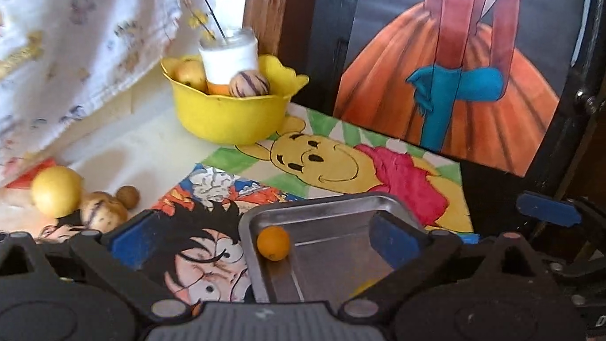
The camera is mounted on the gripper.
* **gripper opening for the yellow fruit at (273, 240):** 3.3 cm.
* **camera-nearest of the yellow bowl and the yellow fruit at (273, 240):** The yellow fruit.
* **the metal tray camera distance:** 31.9 cm.
